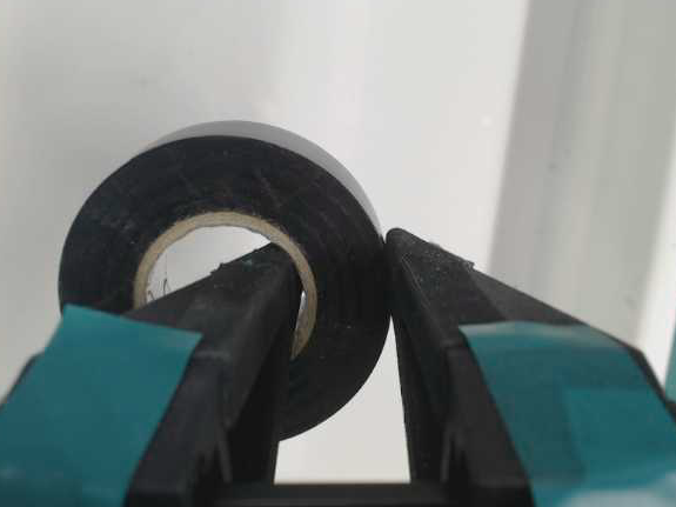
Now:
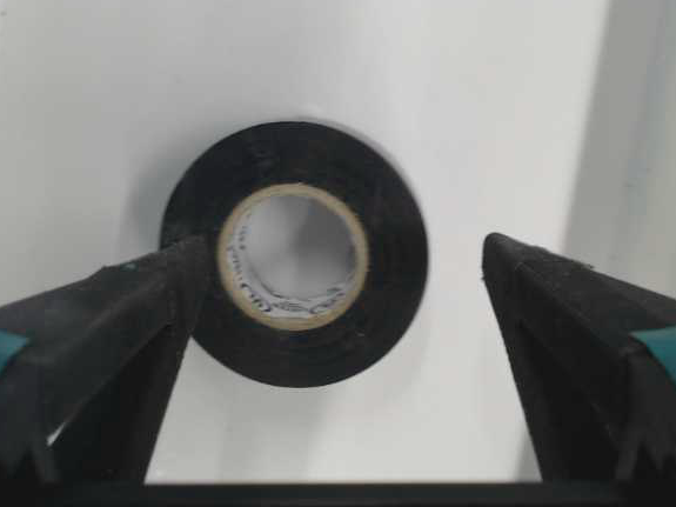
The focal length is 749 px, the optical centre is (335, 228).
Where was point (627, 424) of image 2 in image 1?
on the gripper
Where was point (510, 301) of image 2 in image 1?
on the gripper
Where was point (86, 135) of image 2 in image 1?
[61, 140]
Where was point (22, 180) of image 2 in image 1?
[6, 182]
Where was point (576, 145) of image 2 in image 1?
[503, 134]
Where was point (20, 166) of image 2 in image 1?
[3, 169]
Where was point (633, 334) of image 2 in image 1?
on the gripper
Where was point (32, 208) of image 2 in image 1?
[15, 207]
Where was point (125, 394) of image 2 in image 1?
on the gripper
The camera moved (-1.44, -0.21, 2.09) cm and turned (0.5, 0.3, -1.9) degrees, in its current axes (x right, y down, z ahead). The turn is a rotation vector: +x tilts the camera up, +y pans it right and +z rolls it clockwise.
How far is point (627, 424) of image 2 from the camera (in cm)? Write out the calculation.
Same point in image 1: it moves with the camera, so can't triangulate
Estimated depth ≈ 9.3 cm
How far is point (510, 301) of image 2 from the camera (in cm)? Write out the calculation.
Same point in image 1: it moves with the camera, so can't triangulate
Estimated depth ≈ 14.2 cm
